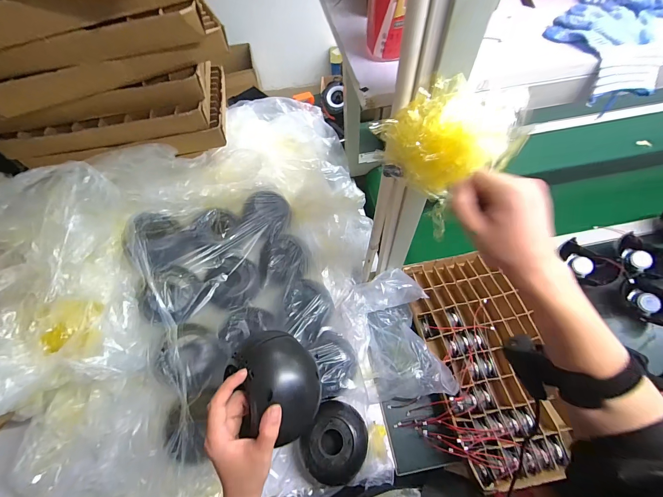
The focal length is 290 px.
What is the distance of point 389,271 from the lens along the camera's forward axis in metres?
0.674

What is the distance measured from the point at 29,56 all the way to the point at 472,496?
3.546ft

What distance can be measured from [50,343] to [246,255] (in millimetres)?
376

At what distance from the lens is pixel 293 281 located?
666 mm

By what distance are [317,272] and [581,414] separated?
0.510 meters

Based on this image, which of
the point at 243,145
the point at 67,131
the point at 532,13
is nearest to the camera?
the point at 532,13

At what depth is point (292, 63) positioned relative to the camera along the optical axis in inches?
97.48

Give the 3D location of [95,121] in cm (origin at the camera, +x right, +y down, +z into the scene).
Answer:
(-51.8, -27.9, 63.0)

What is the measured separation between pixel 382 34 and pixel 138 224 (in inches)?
23.64

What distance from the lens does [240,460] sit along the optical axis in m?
0.293

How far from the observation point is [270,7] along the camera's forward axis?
2229mm

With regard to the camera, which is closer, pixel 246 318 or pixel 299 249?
pixel 246 318

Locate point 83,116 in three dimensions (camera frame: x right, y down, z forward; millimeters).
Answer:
(-534, -285, 617)

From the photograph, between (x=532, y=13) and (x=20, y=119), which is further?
(x=20, y=119)

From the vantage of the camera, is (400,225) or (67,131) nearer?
(400,225)

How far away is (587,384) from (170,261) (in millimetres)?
701

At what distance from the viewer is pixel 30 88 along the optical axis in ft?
1.761

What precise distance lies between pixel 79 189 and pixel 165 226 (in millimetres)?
162

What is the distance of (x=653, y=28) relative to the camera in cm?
38.0

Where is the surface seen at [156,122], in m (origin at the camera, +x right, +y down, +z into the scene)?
(-0.394, -0.283, 0.644)

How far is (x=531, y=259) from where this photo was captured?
250 millimetres

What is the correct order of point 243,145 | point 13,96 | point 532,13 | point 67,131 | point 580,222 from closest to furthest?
point 532,13 < point 13,96 < point 67,131 < point 243,145 < point 580,222

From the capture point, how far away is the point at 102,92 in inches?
23.55
